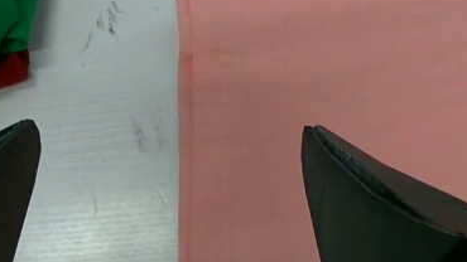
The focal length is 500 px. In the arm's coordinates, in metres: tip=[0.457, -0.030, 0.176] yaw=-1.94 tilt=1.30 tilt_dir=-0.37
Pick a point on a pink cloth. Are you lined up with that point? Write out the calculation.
Pink cloth: pixel (425, 37)
Going straight down, the gripper lands at: (171, 213)
Offset right in the image ≈ 0.177 m
Offset up in the image ≈ 0.124 m
Image right, in the arm's axes = (cos(yaw), sin(yaw)) = (cos(-1.94), sin(-1.94)) = (-0.361, -0.933)
Image up, in the arm's axes = (-sin(yaw), cos(yaw)) = (0.933, -0.361)
Move = offset right × image right + offset up × image up = 0.177 × (-0.361, -0.933) + 0.124 × (0.933, -0.361) = (0.052, -0.210) m
Goal = tip + move = (0.457, -0.030) + (0.052, -0.210) = (0.509, -0.240) m
Length of the move = √(0.052² + (-0.210)²) = 0.216 m
Lined up (within 0.02 m)? 0.216 ≥ 0.02, so no
